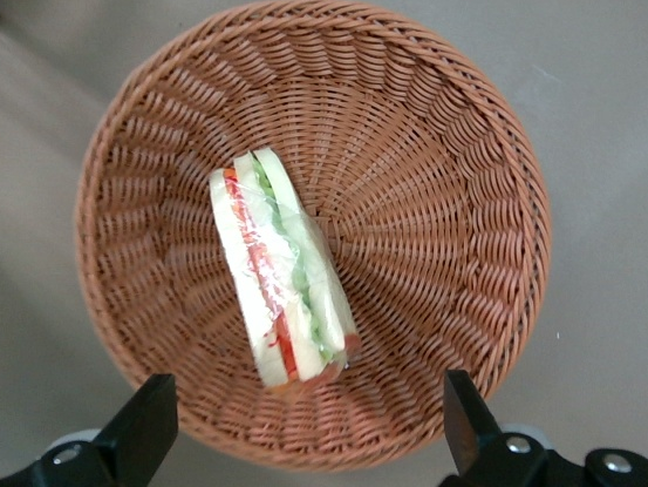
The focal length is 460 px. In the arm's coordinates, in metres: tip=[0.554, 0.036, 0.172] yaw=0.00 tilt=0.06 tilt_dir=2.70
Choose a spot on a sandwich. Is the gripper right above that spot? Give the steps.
Sandwich: at (299, 323)
Spot straight below the gripper: (323, 297)
Offset right in the image ≈ -0.011 m
Offset up in the image ≈ -0.009 m
Image right, in the arm's axes = (cos(yaw), sin(yaw)) = (cos(0.00), sin(0.00)) = (1.000, 0.000)
Image up, in the arm's axes = (-sin(yaw), cos(yaw)) = (0.000, 1.000)
Move = offset right × image right + offset up × image up = -0.011 × (1.000, 0.000) + (-0.009) × (0.000, 1.000) = (-0.011, -0.009) m
New position = tip + move = (0.554, 0.036) + (-0.011, -0.009) = (0.543, 0.027) m
Distance to move = √((-0.011)² + (-0.009)²) = 0.014 m
Lined up (within 0.02 m)? 0.014 < 0.02, so yes
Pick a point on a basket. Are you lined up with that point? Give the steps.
Basket: at (409, 159)
Spot straight below the gripper: (323, 297)
Offset right in the image ≈ 0.052 m
Offset up in the image ≈ 0.067 m
Image right, in the arm's axes = (cos(yaw), sin(yaw)) = (cos(0.00), sin(0.00)) = (1.000, 0.000)
Image up, in the arm's axes = (-sin(yaw), cos(yaw)) = (0.000, 1.000)
Move = offset right × image right + offset up × image up = 0.052 × (1.000, 0.000) + 0.067 × (0.000, 1.000) = (0.052, 0.067) m
New position = tip + move = (0.554, 0.036) + (0.052, 0.067) = (0.606, 0.103) m
Distance to move = √(0.052² + 0.067²) = 0.085 m
Lined up (within 0.02 m)? 0.085 ≥ 0.02, so no
